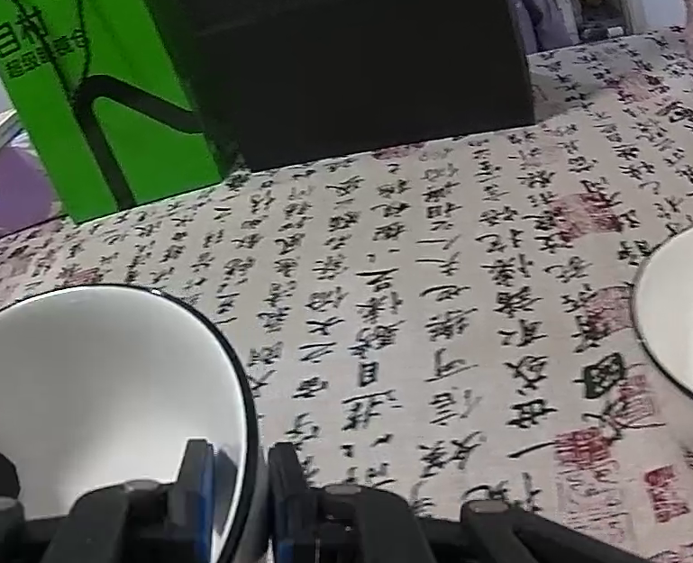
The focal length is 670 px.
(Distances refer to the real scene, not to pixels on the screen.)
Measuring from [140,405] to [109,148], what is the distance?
0.498 meters

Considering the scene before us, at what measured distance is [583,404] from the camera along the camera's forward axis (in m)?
0.282

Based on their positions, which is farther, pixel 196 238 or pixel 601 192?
pixel 196 238

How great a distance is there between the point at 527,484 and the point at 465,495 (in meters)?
0.026

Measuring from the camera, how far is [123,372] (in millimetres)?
163

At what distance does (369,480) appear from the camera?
285mm

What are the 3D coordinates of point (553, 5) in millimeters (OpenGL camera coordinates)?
(414, 525, -1174)

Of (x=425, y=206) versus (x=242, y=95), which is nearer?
(x=425, y=206)

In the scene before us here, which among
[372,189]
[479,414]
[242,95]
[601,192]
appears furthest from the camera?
[242,95]

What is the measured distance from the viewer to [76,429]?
16.9cm

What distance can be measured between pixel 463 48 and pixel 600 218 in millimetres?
187

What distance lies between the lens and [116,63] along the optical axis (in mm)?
555

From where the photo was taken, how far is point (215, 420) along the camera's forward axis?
0.144m

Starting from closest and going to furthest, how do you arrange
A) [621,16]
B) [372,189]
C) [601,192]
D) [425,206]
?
[601,192], [425,206], [372,189], [621,16]

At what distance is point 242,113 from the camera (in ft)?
1.876

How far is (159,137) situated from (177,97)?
44 mm

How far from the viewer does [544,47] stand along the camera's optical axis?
1.167m

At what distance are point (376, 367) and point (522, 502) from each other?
116mm

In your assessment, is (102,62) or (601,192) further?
(102,62)

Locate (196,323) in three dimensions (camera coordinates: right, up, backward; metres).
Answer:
(-0.032, -0.009, -0.140)

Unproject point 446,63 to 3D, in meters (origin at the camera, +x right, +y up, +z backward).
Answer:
(0.082, 0.170, -0.506)

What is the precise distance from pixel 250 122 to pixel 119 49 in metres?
0.136

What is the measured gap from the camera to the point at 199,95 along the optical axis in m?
0.591
